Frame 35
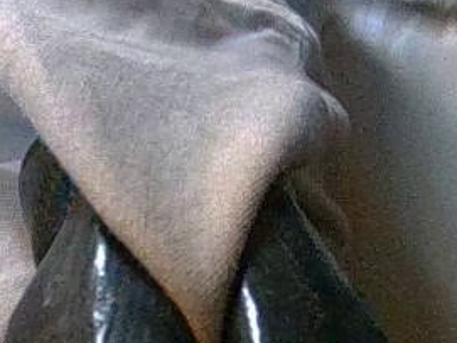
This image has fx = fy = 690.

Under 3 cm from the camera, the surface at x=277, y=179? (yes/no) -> no
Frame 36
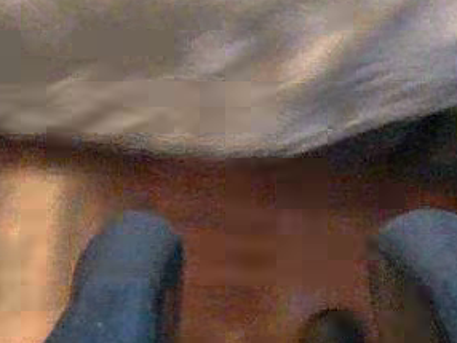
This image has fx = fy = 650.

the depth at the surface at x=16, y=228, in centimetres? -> 67.5
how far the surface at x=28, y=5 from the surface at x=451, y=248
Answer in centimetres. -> 24.9
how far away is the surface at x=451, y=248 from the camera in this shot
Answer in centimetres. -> 7.6
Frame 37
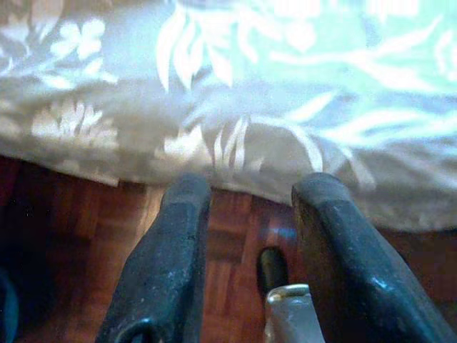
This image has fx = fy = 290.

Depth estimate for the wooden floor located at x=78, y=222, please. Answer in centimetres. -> 78.1
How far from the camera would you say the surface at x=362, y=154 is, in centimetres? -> 27.9
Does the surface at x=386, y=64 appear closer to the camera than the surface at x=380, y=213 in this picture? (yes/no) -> yes
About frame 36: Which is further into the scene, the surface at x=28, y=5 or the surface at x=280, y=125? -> surface at x=280, y=125
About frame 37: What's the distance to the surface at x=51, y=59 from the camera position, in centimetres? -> 30.6
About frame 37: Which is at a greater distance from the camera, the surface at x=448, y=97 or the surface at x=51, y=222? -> surface at x=51, y=222
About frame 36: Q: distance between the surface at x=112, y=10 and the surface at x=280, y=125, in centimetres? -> 10.8
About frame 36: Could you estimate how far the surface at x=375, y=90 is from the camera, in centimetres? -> 31.1
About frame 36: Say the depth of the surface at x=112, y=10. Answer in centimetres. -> 28.1
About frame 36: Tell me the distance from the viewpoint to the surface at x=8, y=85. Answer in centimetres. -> 35.0
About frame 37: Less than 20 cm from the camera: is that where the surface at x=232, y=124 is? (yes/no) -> no
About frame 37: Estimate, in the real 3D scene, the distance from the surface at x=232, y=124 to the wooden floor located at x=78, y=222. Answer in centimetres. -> 66.9
